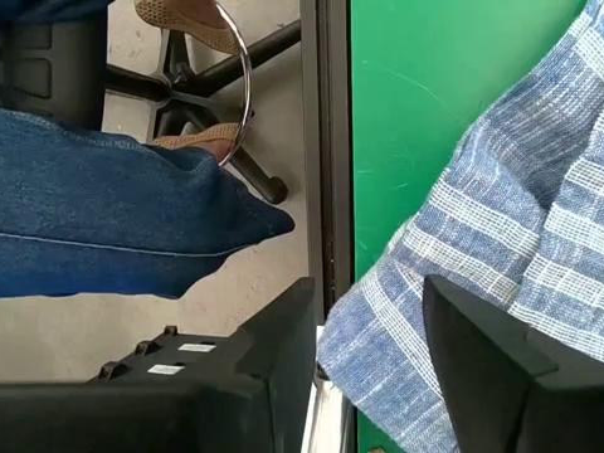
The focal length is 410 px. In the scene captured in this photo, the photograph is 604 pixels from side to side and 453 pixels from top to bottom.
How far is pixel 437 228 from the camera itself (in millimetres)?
127

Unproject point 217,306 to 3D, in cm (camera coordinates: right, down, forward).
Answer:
(-23.9, 22.8, 118.2)

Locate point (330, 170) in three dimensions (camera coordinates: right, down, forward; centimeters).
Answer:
(1.3, -2.4, 17.8)

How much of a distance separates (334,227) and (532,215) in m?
0.084

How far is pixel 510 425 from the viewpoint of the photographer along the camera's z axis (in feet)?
0.218

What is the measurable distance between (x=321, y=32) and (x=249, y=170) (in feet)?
2.707

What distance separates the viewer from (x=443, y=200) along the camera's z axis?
0.414 ft

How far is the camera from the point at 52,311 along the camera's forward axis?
1.511 metres

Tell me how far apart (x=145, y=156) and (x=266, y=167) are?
0.659m

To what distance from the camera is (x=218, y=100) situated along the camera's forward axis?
3.358ft

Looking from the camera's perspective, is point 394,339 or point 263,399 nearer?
point 263,399

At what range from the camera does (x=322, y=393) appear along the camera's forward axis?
0.579 feet

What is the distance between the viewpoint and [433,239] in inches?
5.03

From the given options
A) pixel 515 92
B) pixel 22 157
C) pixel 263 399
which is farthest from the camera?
pixel 22 157

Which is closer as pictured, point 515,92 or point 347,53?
point 515,92

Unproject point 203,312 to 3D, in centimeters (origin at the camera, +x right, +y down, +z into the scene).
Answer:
(-28.2, 24.9, 120.2)

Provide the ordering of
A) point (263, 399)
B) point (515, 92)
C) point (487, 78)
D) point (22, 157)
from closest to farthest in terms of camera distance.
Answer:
point (263, 399), point (515, 92), point (487, 78), point (22, 157)

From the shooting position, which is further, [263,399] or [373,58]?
[373,58]

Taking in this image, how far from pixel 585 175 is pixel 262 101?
3.300 ft

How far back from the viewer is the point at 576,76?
111 mm

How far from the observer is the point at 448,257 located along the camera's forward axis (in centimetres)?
12.7

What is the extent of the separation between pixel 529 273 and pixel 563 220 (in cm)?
1.9

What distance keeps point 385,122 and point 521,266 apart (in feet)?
0.260
